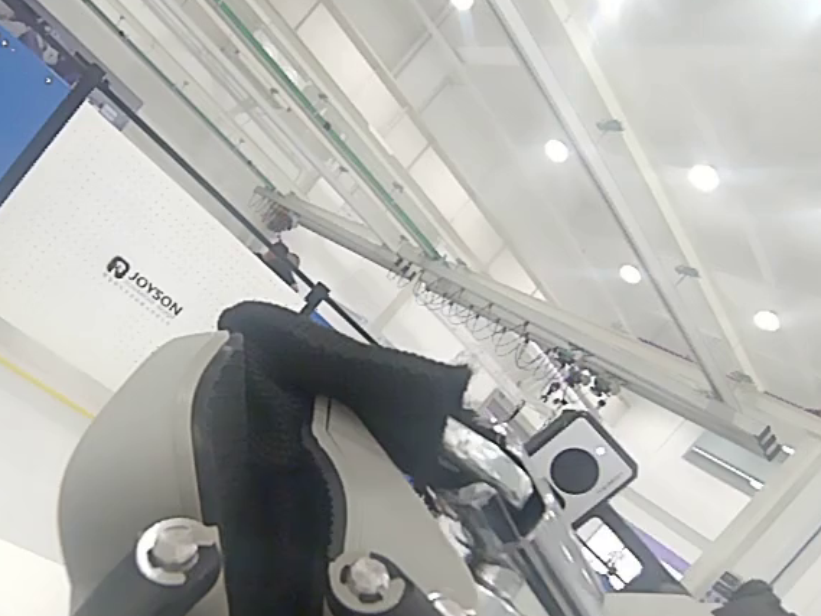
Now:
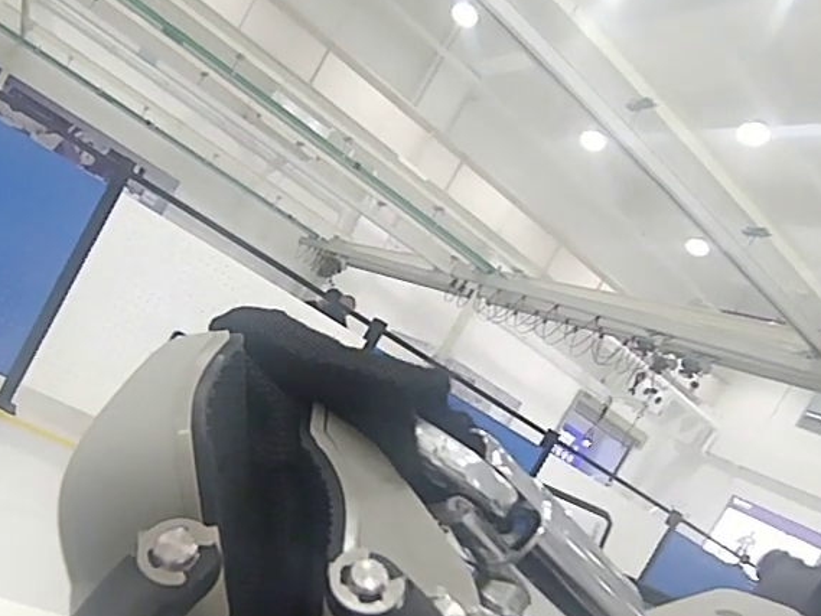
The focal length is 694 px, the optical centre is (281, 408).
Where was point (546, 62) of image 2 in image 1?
[529, 63]
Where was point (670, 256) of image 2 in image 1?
[603, 277]
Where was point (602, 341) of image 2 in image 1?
[526, 346]
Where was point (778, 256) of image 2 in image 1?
[702, 297]
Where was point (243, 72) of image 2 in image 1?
[229, 3]
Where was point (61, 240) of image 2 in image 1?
[11, 137]
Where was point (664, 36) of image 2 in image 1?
[644, 64]
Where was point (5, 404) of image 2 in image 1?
out of view
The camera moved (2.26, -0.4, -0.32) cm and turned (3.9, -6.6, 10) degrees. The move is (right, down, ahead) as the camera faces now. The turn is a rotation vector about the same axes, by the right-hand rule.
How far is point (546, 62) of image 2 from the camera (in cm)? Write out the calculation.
In image 1: (529, 63)
Lens distortion: small
Corrected for the turn = (529, 63) rotated by (-3.9, 6.6, -10) degrees = (551, 62)
Shift in x = 551 − 546 = 5 px, too small to triangulate
Estimated depth ≈ 428.0 cm
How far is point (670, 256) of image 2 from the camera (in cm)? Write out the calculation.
In image 1: (603, 277)
Lens distortion: small
Corrected for the turn = (603, 277) rotated by (-3.9, 6.6, -10) degrees = (675, 255)
Shift in x = 675 − 670 = 5 px, too small to triangulate
Estimated depth ≈ 587.7 cm
